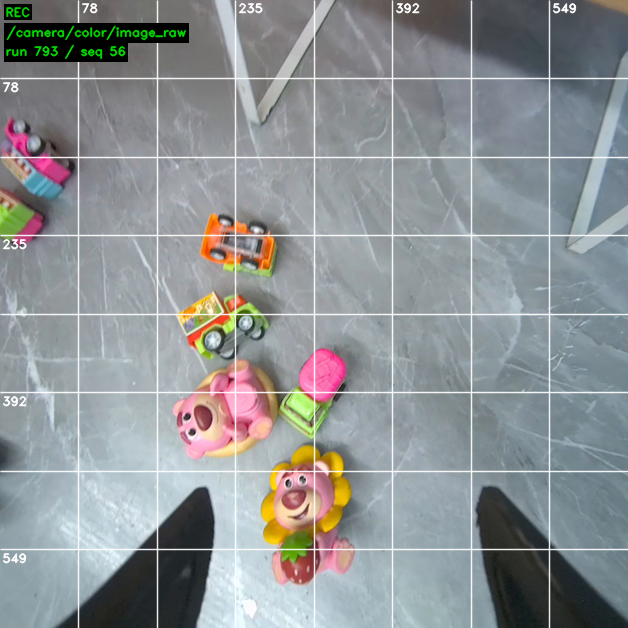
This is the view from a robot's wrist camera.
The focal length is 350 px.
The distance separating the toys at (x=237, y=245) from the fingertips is 19.1 centimetres.
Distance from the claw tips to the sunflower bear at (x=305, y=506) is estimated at 12.4 centimetres.
